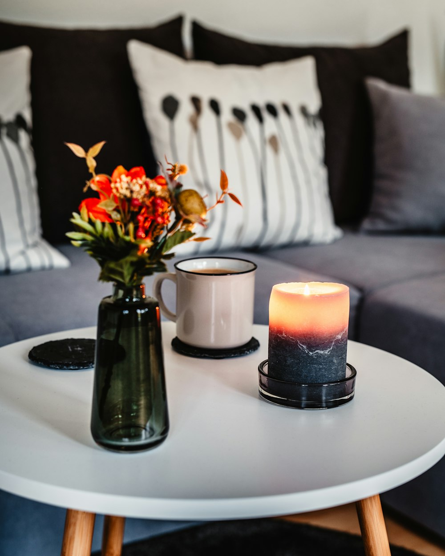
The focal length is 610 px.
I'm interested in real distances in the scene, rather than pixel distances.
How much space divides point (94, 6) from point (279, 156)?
74 centimetres

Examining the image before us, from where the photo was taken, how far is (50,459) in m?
0.54

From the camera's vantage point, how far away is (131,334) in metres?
0.54

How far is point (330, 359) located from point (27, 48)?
1.19 meters

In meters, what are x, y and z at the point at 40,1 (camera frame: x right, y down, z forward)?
(-0.52, -0.79, 1.74)

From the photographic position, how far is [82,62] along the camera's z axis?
1.60 meters

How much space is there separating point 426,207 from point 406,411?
4.35 feet

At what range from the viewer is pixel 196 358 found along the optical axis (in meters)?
0.80

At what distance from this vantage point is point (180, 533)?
3.89ft

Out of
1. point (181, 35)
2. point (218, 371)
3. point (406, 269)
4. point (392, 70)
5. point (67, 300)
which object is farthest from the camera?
point (392, 70)

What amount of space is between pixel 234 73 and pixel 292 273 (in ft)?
2.00

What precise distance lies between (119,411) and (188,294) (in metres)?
0.26

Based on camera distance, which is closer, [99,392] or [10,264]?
[99,392]

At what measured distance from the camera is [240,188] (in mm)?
1572

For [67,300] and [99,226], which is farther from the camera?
[67,300]

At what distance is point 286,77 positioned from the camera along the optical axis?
68.5 inches

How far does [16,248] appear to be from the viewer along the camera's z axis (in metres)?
1.35

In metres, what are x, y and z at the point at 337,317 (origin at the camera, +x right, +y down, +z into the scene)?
(0.12, 0.04, 0.64)

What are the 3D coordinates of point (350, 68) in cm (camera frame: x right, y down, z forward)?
(42, -69, 201)

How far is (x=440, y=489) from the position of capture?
1.09 metres

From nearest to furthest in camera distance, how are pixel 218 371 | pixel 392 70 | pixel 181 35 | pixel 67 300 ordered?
pixel 218 371, pixel 67 300, pixel 181 35, pixel 392 70

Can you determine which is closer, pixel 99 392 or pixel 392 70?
pixel 99 392

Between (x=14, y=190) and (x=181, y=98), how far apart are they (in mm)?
486
